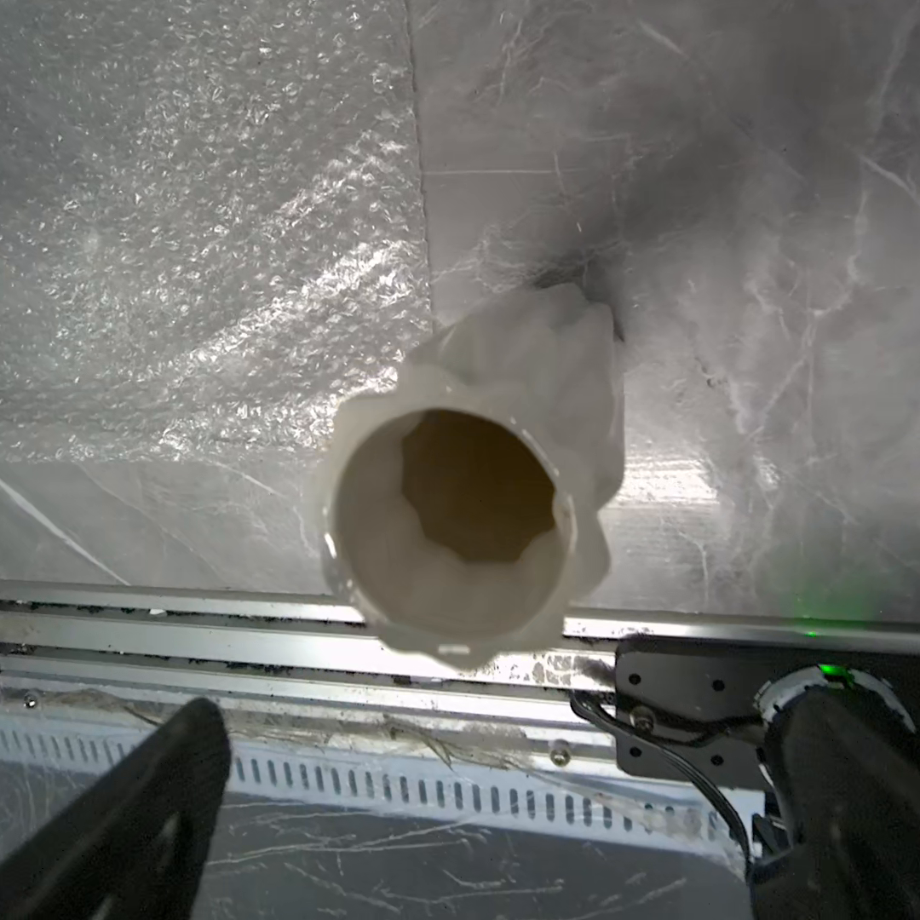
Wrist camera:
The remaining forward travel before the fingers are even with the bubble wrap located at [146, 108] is 24.7 cm.
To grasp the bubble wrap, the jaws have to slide left.
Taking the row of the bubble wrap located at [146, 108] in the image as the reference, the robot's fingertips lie below it.
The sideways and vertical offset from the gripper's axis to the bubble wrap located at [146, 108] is 17.2 cm left and 8.4 cm up.
